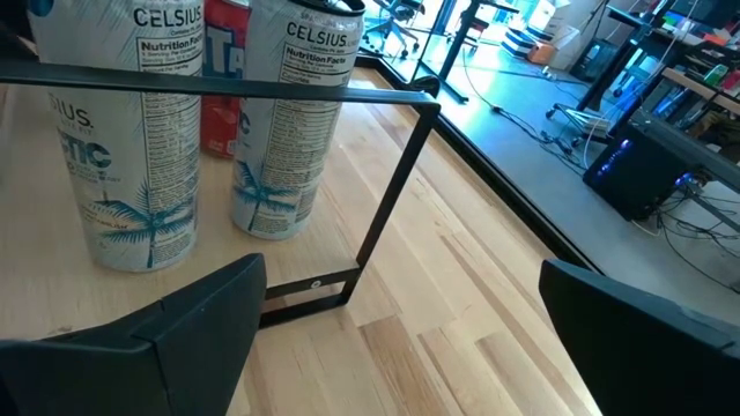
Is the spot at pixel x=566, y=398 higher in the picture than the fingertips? No.
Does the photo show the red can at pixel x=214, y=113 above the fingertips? Yes.
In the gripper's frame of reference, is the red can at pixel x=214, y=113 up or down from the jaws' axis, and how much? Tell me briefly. Move 0.021 m up.
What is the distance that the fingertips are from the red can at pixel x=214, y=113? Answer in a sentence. The red can at pixel x=214, y=113 lies roughly 0.251 m from the fingertips.
